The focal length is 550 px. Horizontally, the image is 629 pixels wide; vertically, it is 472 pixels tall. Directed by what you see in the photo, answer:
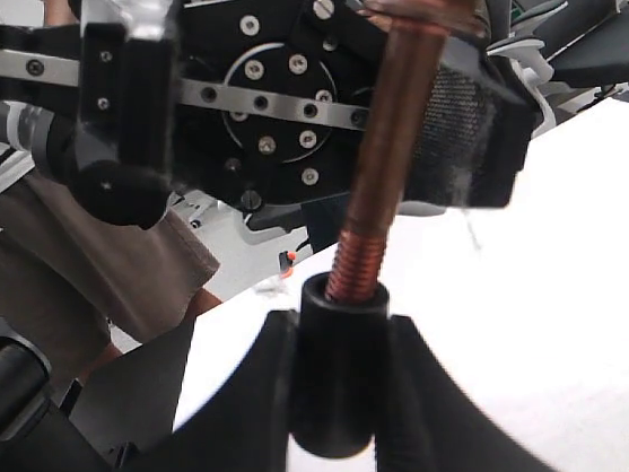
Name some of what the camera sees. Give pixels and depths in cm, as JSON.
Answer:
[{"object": "black sleeve", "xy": [334, 368], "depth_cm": 10.2}, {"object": "copper bolt", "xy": [395, 143], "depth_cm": 8.9}]

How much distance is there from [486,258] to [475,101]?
39.9cm

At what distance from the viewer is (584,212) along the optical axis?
0.503 metres

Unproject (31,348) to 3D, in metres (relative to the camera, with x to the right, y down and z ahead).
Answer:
(-0.244, 0.096, 0.498)

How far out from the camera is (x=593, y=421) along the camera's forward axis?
1.067 ft

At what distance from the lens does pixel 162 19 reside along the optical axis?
12.3 centimetres

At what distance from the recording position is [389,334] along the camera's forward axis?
106 millimetres

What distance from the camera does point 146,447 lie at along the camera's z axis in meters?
0.540

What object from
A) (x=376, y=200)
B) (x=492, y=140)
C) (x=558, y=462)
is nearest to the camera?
(x=376, y=200)

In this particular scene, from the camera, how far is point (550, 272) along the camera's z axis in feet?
1.498

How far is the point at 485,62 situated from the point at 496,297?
13.51 inches

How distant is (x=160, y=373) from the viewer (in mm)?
656

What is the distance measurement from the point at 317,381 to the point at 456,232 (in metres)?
0.511

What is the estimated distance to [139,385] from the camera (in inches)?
25.96

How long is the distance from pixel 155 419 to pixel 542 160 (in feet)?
1.655

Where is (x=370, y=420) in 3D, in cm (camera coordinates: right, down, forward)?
(1.1, 3.4, 10.6)

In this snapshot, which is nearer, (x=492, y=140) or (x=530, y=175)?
(x=492, y=140)

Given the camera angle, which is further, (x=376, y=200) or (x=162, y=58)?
(x=162, y=58)
